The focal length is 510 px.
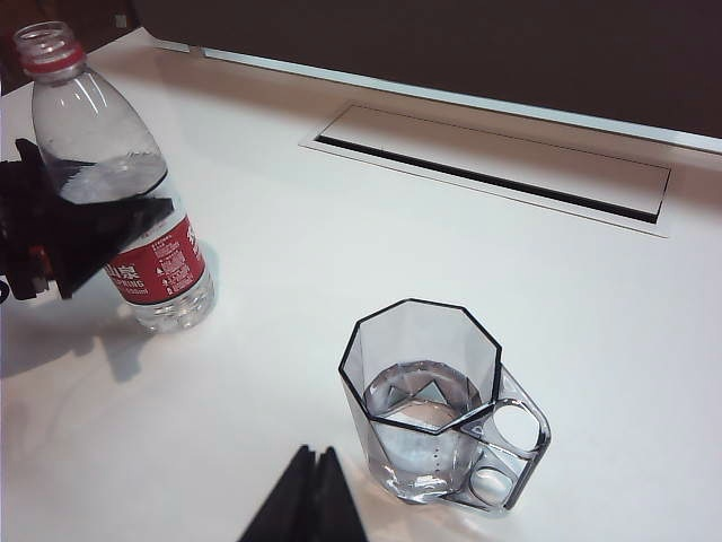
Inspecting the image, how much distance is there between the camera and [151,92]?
73.8cm

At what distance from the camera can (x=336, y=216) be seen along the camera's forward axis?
507 mm

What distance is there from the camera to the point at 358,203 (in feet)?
1.706

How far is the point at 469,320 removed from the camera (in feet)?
0.889

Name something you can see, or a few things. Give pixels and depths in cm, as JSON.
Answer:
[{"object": "mug", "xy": [423, 395], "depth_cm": 33.6}, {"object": "flat cover", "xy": [496, 164], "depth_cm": 55.1}]

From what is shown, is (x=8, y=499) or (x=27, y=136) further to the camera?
(x=27, y=136)

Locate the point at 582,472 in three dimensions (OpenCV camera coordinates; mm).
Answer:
(131, 123, 313)

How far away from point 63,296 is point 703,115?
57.3cm

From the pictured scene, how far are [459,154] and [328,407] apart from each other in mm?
336

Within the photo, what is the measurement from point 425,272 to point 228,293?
0.171m

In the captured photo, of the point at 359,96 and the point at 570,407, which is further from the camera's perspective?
the point at 359,96

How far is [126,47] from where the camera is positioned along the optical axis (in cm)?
86.9

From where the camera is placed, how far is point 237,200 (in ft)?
1.764

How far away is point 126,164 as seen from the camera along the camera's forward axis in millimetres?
319

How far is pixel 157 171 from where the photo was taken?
1.106 ft

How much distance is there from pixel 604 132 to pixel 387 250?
0.301 metres

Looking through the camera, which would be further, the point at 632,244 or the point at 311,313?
the point at 632,244

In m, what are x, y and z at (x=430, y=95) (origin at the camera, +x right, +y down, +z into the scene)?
(0.081, -0.223, 0.661)
